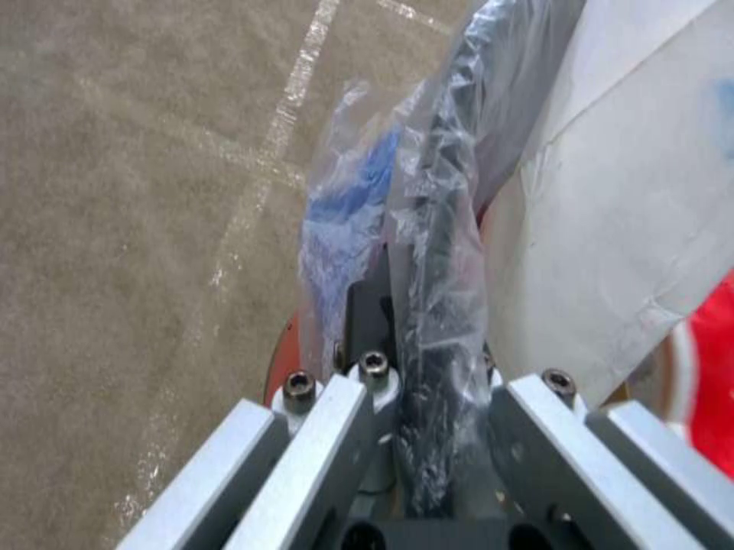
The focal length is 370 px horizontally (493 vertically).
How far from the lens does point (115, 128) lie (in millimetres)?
610

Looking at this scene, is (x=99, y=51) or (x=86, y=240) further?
(x=99, y=51)

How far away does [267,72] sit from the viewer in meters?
0.77

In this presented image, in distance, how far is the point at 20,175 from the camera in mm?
530

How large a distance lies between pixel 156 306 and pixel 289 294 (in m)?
0.18

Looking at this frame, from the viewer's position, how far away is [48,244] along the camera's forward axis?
1.628 feet

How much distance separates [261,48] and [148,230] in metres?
0.42

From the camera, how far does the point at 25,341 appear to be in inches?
17.24

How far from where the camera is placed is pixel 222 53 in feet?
2.50

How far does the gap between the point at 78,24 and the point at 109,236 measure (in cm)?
40.1

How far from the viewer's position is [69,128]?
23.12 inches

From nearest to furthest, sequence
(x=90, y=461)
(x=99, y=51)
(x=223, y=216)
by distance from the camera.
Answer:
(x=90, y=461), (x=223, y=216), (x=99, y=51)

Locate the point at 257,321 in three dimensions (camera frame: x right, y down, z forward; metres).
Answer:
(-0.155, 0.053, 0.523)

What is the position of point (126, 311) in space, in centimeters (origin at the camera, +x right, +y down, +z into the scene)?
(-31.6, 3.9, 48.4)

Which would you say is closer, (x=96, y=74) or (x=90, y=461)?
(x=90, y=461)

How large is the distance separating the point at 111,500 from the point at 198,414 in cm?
10.4

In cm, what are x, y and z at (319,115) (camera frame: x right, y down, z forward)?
(-9.6, -23.7, 74.9)

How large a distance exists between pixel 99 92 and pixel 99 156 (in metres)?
0.12

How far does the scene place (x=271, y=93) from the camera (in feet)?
2.44

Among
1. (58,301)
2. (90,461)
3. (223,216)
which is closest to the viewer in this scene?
(90,461)

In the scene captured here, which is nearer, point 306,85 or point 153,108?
point 153,108

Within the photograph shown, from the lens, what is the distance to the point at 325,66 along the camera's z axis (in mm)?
826

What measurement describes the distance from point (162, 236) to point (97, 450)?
233 mm
